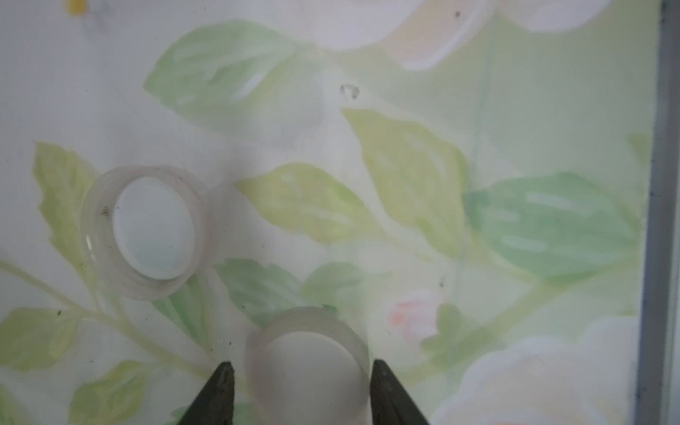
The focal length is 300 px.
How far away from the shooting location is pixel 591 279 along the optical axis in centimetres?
9.9

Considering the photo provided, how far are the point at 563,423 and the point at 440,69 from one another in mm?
113

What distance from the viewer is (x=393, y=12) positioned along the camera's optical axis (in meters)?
0.088

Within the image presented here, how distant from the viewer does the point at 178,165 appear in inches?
3.75

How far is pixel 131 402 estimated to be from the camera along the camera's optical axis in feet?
0.363

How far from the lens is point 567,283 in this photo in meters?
0.100

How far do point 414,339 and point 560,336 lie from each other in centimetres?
4.4

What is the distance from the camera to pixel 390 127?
9.3 centimetres

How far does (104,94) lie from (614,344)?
0.592 ft

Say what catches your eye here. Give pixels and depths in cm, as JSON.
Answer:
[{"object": "cap", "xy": [312, 395], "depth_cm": 9.4}]

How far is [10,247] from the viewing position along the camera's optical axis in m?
0.102

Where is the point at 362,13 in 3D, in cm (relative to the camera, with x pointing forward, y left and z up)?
(8.8, -0.6, 5.4)

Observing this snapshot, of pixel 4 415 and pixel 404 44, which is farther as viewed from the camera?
pixel 4 415

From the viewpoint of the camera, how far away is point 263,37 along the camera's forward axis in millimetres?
89

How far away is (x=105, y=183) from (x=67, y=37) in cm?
4.7

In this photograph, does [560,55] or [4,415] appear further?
[4,415]

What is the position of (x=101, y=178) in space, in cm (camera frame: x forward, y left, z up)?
(9.7, 8.5, 1.1)
